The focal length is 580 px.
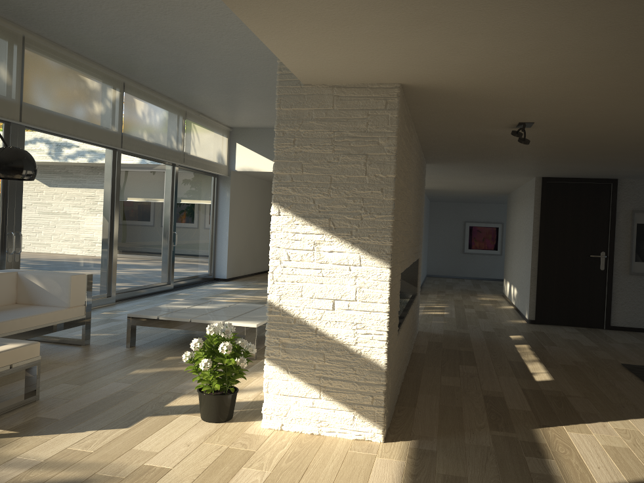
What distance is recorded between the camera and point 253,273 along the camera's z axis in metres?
13.1

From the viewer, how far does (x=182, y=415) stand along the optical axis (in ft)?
11.4

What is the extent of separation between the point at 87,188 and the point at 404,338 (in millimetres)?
4706

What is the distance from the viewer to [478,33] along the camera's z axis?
2303mm

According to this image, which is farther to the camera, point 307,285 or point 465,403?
point 465,403

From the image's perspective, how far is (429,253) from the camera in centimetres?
1516

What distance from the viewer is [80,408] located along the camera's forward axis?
352cm

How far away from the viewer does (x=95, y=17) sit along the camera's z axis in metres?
5.47

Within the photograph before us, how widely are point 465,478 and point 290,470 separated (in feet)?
2.72

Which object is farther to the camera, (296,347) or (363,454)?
(296,347)

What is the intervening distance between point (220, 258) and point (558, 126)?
8356 millimetres

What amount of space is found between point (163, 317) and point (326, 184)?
2.59m

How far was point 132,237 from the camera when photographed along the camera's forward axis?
27.7ft

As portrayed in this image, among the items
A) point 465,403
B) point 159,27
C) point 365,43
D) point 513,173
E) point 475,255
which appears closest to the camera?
point 365,43

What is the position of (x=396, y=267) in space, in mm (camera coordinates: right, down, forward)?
(446, 154, 3478)

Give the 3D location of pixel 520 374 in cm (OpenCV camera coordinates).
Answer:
(166, 112, 491)

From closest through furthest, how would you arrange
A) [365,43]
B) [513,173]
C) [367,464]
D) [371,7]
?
[371,7]
[365,43]
[367,464]
[513,173]

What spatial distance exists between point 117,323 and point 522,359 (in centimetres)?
425

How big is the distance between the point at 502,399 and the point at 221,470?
2230 mm

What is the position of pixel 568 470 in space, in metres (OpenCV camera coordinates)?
(1.23, 1.14, 2.93)

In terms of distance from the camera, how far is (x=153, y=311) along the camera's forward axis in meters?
5.42

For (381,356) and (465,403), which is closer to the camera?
(381,356)

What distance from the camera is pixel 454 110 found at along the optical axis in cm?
377
